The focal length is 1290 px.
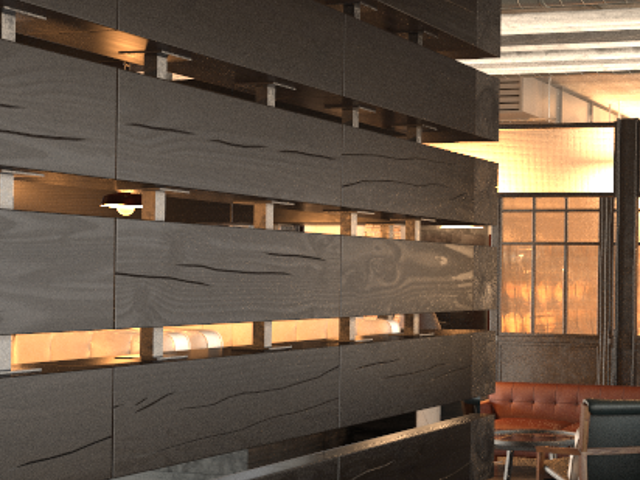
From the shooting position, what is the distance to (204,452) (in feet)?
12.7

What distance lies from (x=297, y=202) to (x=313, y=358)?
1.71 ft

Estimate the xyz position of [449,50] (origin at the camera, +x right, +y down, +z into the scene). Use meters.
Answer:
(0.58, -0.85, 5.82)

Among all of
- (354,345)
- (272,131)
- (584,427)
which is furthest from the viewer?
(584,427)

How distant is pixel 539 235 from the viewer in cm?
1171

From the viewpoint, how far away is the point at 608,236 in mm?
11362

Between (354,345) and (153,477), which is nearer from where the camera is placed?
(153,477)

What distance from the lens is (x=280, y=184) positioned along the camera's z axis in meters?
4.26

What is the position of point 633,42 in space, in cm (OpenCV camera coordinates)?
(166, -106, 677)

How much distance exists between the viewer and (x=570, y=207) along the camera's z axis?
1157cm

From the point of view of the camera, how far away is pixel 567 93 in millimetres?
11054

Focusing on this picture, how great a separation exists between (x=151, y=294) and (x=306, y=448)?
108 centimetres

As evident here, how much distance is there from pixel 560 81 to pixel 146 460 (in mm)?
7727

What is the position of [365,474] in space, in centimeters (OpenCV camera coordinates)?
(18, 86, 477)

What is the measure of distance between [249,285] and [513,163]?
693cm

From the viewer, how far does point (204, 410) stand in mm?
3886

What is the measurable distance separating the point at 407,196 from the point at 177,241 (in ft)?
4.92

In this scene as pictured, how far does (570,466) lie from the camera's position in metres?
7.09

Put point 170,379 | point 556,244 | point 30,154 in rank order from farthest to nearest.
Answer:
1. point 556,244
2. point 170,379
3. point 30,154

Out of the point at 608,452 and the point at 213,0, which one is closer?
the point at 213,0

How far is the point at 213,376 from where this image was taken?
155 inches

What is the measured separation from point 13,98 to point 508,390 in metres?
7.20
